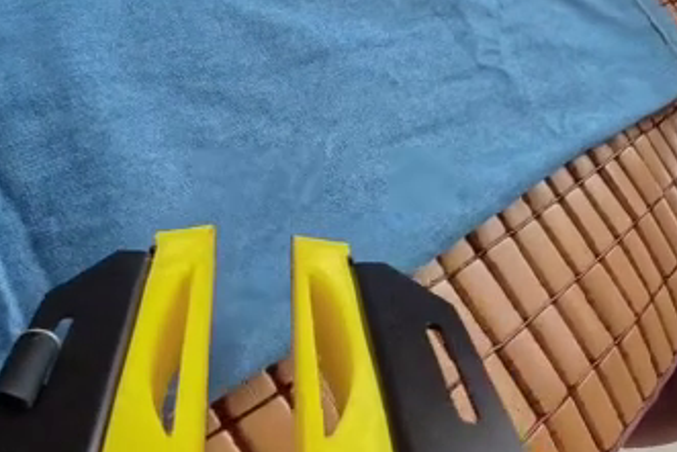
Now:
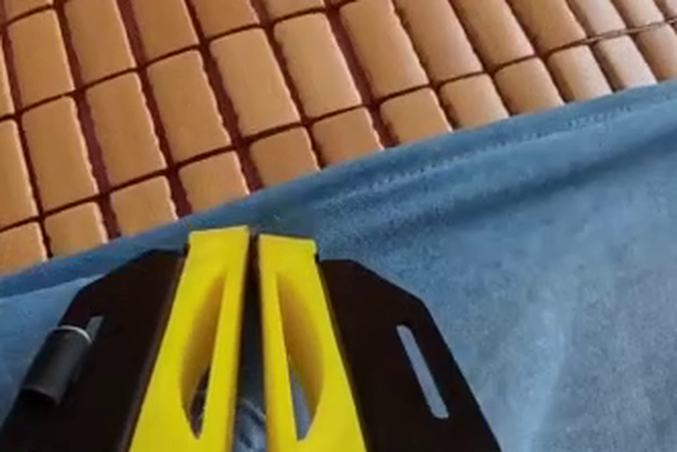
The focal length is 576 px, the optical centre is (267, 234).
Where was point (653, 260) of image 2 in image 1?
out of view
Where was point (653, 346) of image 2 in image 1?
out of view
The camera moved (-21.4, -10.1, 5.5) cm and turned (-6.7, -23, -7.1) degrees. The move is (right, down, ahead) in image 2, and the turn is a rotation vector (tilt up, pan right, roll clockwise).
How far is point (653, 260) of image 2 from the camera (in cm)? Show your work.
Match in image 1: out of view, so can't triangulate
Depth ≈ 15.9 cm
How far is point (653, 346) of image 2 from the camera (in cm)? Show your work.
Match in image 1: out of view, so can't triangulate
Depth ≈ 15.2 cm
